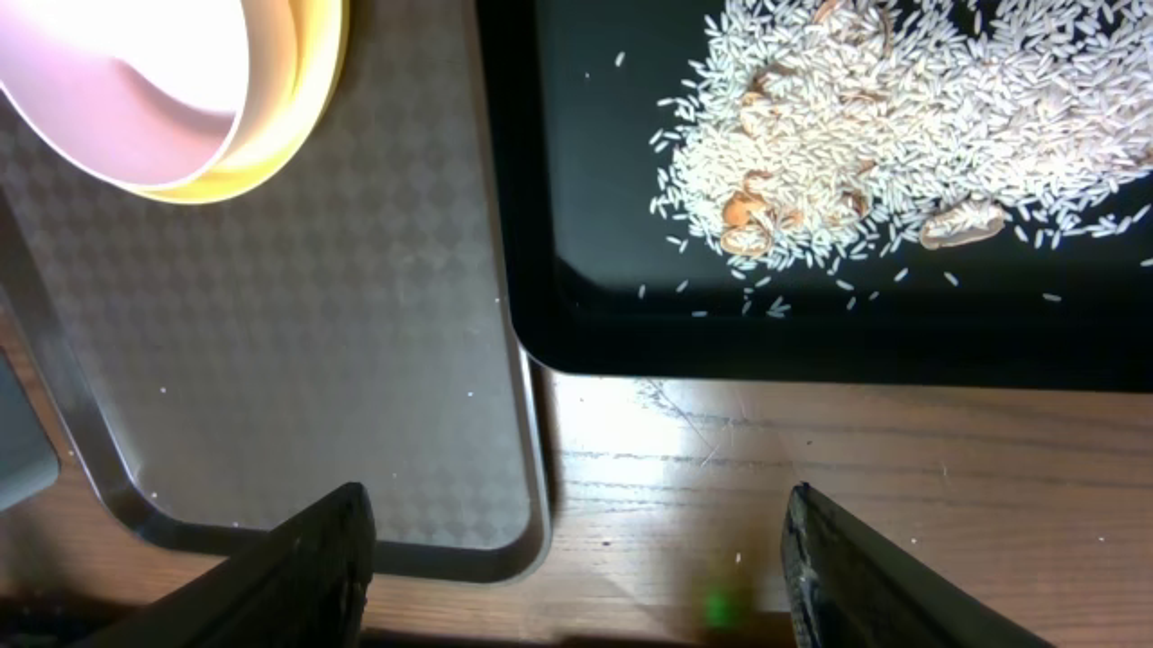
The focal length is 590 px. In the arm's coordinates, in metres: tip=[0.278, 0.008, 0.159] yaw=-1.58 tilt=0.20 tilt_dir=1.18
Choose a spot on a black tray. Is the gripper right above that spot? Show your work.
Black tray: at (979, 333)
Going straight down, the gripper lands at: (647, 268)
Offset right in the picture ~ 0.132 m
Offset up in the picture ~ -0.018 m
Picture right, in the arm's axes = (cos(yaw), sin(yaw)) = (cos(-1.58), sin(-1.58)) = (-0.009, -1.000)
Picture up, in the arm's axes = (-sin(yaw), cos(yaw)) = (1.000, -0.009)
Move = offset right * picture right + offset up * picture up = 0.132 * (-0.009, -1.000) + (-0.018) * (1.000, -0.009) = (-0.019, -0.132) m
Target = tip + move = (0.278, 0.008) + (-0.019, -0.132) = (0.259, -0.124) m
Distance to move = sqrt((-0.019)**2 + (-0.132)**2) = 0.133 m
Lined up (within 0.02 m)? 0.133 >= 0.02, so no
